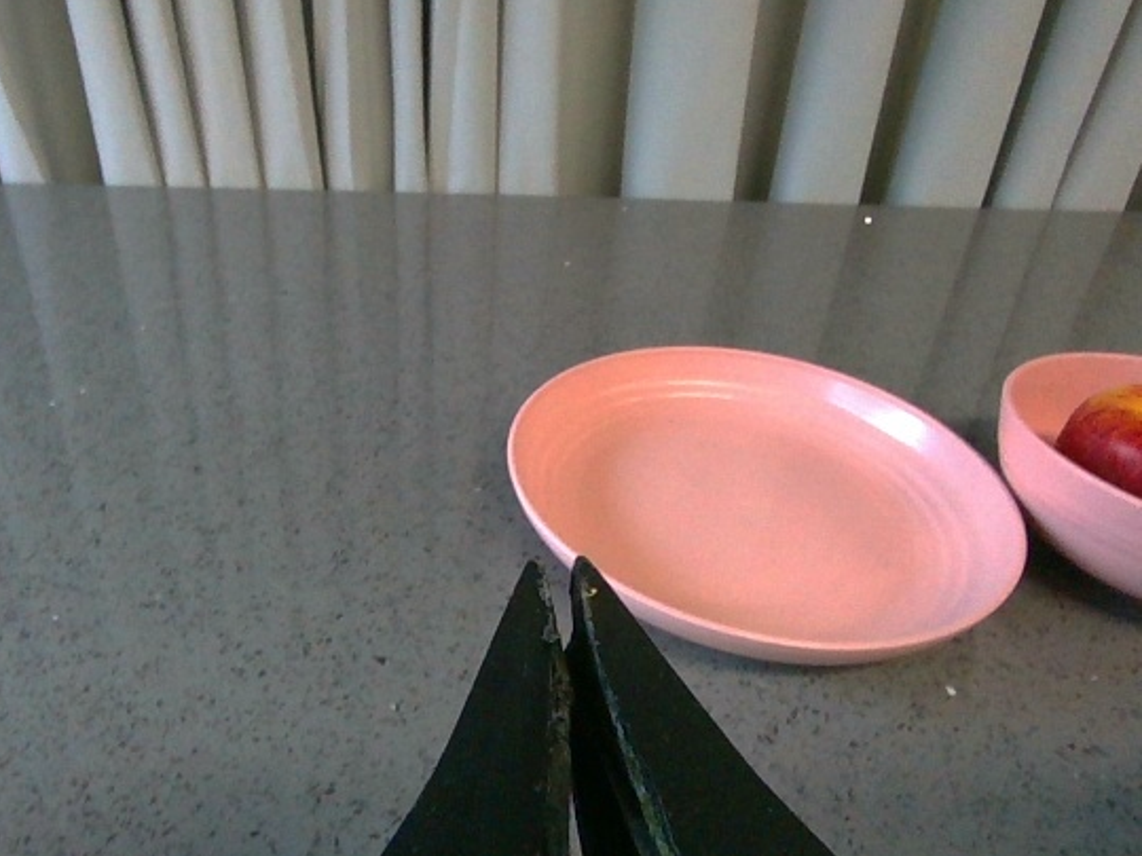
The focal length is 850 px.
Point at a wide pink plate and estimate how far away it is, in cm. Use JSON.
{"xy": [772, 508], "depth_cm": 35.1}
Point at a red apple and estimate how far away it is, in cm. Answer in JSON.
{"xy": [1102, 434], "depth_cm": 31.5}
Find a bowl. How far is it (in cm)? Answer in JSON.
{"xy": [1083, 512], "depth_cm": 28.7}
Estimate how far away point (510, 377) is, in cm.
45.6
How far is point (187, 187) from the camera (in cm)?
74.2
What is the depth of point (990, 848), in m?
0.228
